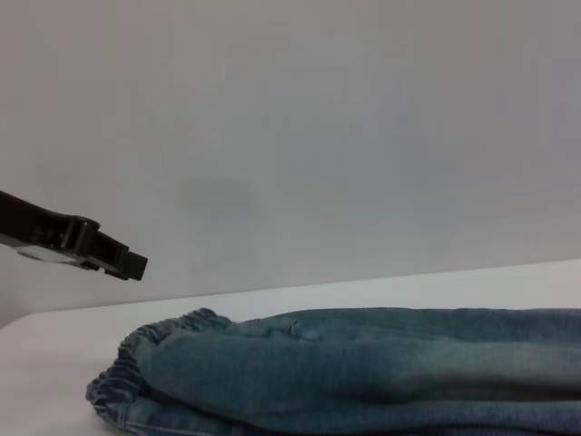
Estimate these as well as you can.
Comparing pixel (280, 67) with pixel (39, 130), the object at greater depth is pixel (39, 130).
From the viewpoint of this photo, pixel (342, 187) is 20 inches away.
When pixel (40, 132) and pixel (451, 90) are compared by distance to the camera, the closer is pixel (451, 90).
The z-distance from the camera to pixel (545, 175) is 17 inches.
